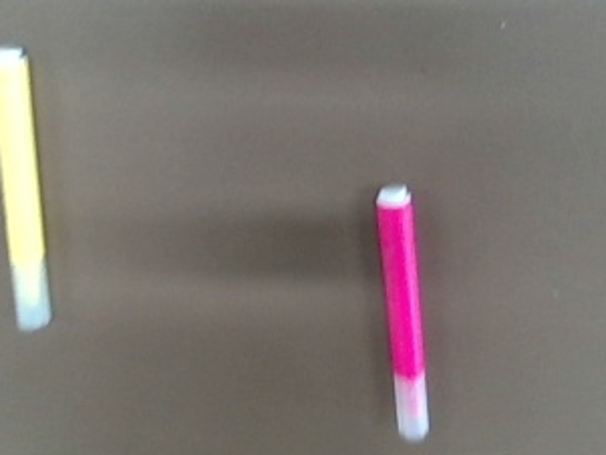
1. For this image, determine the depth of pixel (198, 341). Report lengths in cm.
38.7 cm.
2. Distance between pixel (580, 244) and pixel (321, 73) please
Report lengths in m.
About 0.148 m, straight-line.
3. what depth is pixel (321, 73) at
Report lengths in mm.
The depth is 340 mm.
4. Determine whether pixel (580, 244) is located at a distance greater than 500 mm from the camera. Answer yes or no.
No
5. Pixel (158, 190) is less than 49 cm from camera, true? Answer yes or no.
Yes
